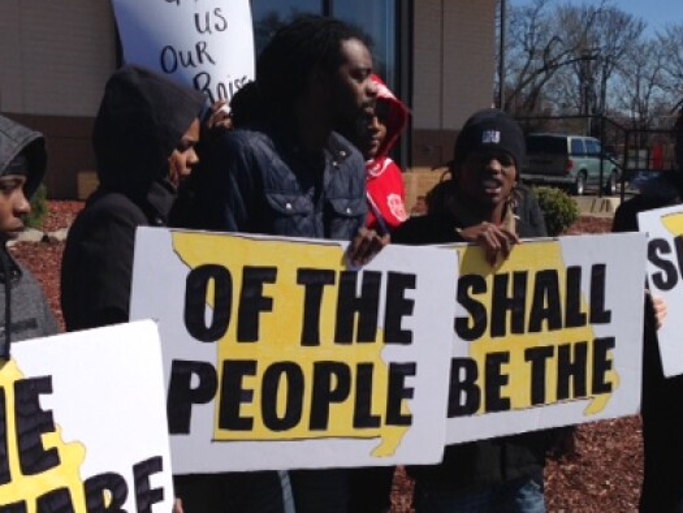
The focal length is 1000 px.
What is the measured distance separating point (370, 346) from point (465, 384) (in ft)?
1.27

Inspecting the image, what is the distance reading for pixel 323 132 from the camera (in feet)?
9.20

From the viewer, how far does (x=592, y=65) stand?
7016 centimetres

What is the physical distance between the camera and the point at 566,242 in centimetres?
317

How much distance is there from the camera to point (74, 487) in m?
2.18

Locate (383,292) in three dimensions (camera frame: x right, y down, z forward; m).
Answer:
(0.12, 0.10, 2.82)

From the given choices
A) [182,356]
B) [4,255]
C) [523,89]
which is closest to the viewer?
[4,255]

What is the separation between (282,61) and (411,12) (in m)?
11.4

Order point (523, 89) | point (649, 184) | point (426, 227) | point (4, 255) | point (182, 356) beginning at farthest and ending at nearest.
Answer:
point (523, 89)
point (649, 184)
point (426, 227)
point (182, 356)
point (4, 255)

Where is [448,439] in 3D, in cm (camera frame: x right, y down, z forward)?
(32, 54, 297)

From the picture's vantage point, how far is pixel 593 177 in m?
33.1

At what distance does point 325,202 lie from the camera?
2856 mm

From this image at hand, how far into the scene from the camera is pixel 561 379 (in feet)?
10.5

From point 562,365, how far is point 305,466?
99 centimetres

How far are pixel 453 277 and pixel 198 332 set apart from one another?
2.53 feet

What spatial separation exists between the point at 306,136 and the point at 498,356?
3.03 feet

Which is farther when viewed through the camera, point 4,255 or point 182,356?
point 182,356

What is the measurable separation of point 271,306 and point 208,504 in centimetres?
68

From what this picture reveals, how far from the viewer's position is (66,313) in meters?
2.68

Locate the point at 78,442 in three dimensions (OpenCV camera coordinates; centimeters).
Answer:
(-57, 40, 220)

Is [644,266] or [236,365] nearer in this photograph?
[236,365]

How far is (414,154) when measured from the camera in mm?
15410

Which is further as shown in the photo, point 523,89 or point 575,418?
point 523,89
